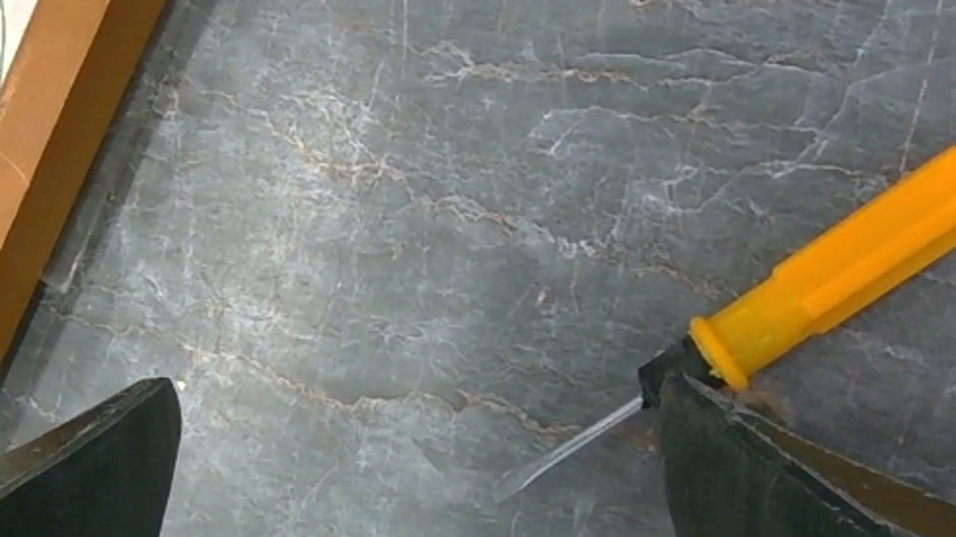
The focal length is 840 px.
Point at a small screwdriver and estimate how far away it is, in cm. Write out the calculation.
Location: (953, 195)
Endpoints: (736, 301), (775, 359)
Span in the image = sqrt((775 - 736)^2 + (359 - 301)^2) = 70 px
Physical span: about 1.5 cm
Distance = focal length * physical span / span in the image = 840 * 1.5 / 70 = 18.0 cm
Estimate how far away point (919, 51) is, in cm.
18.5
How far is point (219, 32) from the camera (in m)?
0.23
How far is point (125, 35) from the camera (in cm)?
21.8
